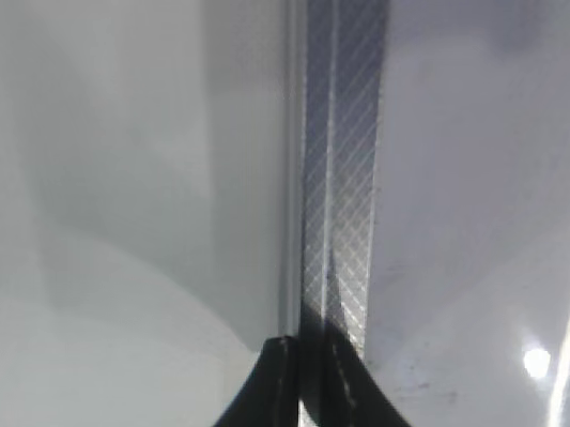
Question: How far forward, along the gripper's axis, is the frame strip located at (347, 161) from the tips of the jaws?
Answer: 0.007 m

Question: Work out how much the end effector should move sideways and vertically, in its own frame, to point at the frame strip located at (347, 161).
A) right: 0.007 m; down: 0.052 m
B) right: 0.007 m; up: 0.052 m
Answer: B)

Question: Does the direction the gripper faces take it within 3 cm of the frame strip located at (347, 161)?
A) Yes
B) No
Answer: B)

